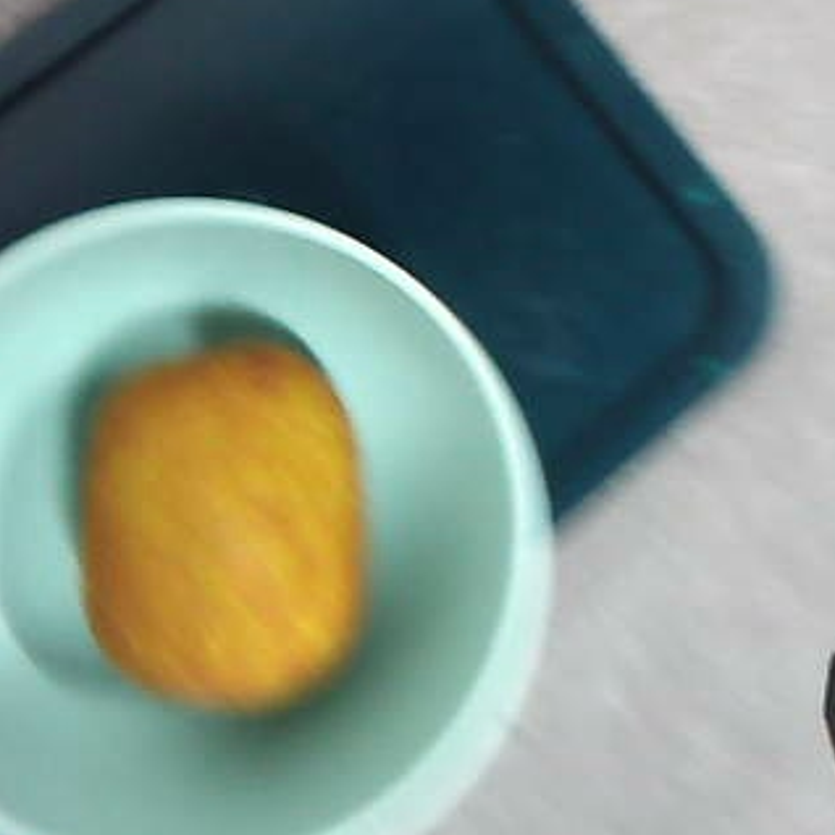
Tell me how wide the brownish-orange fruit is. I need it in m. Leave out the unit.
0.054
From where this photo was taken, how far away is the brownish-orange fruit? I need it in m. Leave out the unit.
0.226
